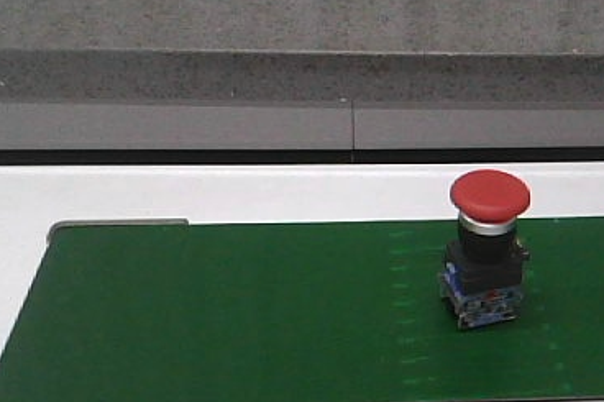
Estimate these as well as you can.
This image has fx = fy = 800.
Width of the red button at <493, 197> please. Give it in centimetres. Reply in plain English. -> The real-world width of the red button at <493, 197> is close to 3.7 centimetres.
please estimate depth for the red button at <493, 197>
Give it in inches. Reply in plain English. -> The camera is separated from the red button at <493, 197> by 14.7 inches.
